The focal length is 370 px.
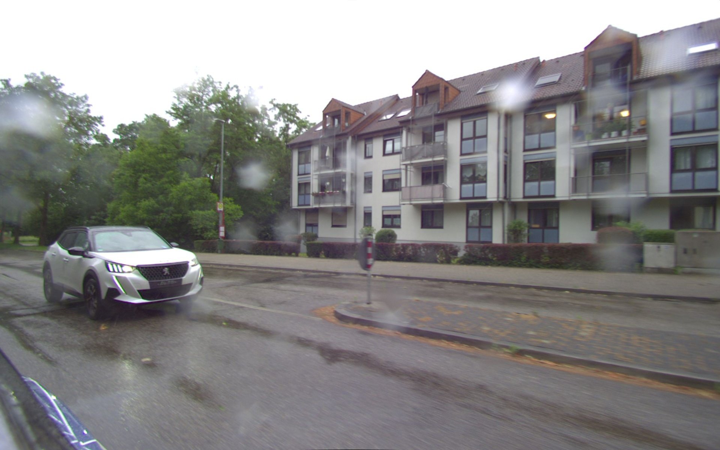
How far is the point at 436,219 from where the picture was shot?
25911mm

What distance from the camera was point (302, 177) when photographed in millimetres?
33102

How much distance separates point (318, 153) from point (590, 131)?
1984 cm

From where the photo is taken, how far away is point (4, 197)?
55234 mm

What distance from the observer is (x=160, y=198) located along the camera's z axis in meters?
36.5

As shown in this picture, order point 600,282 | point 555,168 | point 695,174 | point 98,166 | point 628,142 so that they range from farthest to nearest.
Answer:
point 98,166 → point 555,168 → point 628,142 → point 695,174 → point 600,282

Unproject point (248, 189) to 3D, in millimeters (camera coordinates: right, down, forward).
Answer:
(-10442, -3271, 36814)

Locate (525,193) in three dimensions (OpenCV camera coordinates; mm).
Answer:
(10094, -1713, 22006)

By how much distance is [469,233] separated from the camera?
2420 cm

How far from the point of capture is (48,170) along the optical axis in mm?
44076

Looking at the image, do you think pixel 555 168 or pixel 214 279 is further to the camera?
pixel 555 168

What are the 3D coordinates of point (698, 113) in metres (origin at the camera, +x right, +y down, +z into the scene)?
(15.85, -4.95, 17.24)

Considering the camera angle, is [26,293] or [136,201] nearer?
[26,293]

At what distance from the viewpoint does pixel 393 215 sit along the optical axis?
92.6 feet

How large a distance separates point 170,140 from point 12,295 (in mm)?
26369

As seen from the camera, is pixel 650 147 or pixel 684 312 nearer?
pixel 684 312

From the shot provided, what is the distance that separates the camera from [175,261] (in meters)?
6.77

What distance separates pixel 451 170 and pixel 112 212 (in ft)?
91.7

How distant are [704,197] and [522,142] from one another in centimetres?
865

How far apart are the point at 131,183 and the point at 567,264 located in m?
31.8

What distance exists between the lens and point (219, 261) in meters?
18.7

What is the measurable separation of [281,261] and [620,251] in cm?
1364

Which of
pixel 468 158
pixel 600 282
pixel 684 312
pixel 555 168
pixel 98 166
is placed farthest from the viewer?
pixel 98 166
